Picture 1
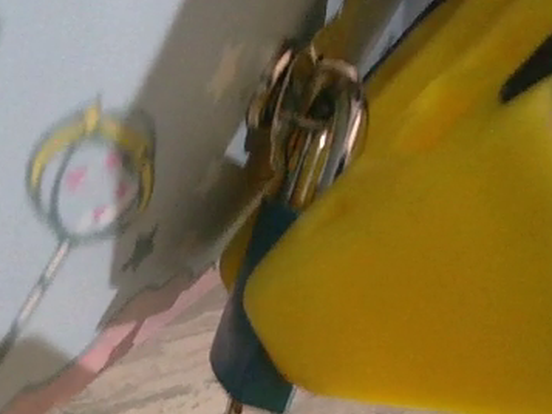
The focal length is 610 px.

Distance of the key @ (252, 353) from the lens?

81 millimetres

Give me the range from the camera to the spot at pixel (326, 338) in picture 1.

74 millimetres

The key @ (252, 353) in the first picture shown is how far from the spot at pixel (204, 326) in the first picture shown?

120 millimetres

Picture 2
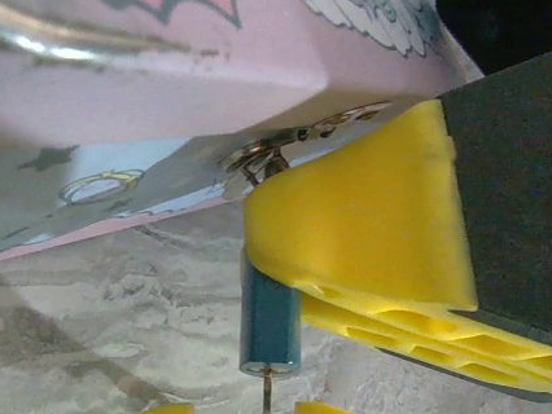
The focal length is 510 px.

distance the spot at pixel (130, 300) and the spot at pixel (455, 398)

200 millimetres

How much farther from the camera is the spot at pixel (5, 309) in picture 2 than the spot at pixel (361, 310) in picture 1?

28 millimetres

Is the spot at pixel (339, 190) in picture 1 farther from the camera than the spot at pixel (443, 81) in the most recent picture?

No

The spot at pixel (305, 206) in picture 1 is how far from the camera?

80 millimetres

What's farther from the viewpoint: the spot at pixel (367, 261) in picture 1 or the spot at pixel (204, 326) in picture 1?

The spot at pixel (204, 326) in picture 1

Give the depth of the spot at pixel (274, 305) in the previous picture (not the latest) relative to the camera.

76 millimetres

